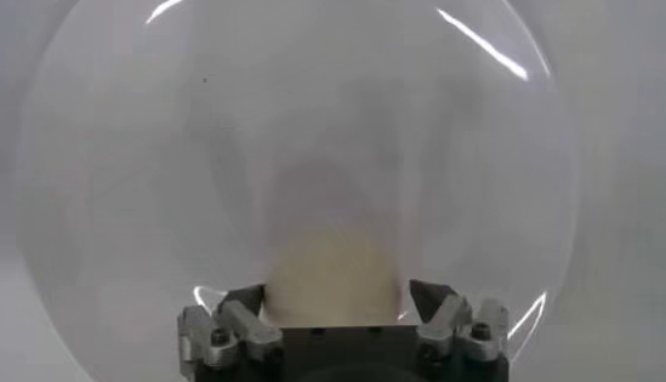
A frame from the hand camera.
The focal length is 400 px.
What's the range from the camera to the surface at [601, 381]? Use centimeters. 28.5 cm
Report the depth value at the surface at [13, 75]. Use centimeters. 24.1 cm
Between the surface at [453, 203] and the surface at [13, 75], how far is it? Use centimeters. 28.2 cm
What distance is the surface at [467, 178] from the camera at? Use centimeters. 26.5 cm
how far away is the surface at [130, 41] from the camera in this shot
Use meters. 0.231 m
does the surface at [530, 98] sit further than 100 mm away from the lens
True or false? True
